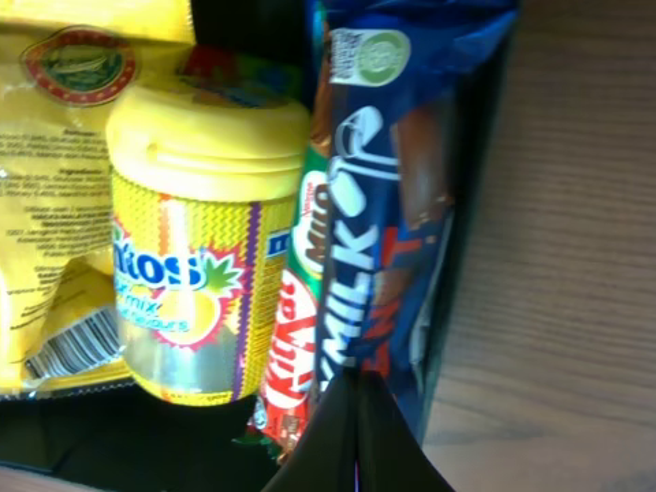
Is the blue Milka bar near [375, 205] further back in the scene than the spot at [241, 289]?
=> No.
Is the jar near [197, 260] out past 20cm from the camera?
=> No.
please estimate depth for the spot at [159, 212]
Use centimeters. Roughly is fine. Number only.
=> 11
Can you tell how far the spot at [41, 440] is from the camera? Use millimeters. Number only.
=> 158
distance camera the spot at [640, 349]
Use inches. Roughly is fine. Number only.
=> 7
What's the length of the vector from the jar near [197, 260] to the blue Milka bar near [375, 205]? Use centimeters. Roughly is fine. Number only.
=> 5
